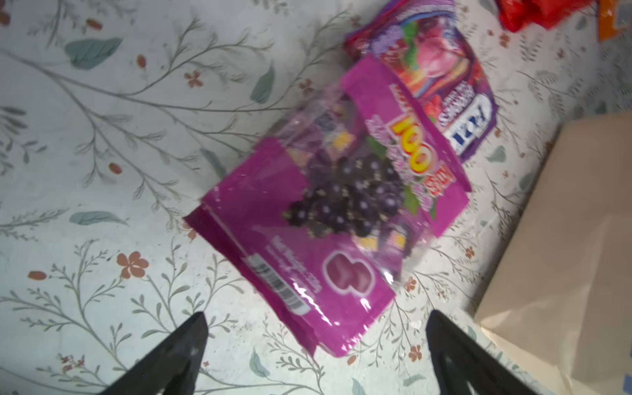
Measure the sideways offset of the purple grape packet at (328,219) from the jaws. No need to be exact.
1 centimetre to the right.
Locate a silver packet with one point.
I can't answer that: there isn't a silver packet in the photo.
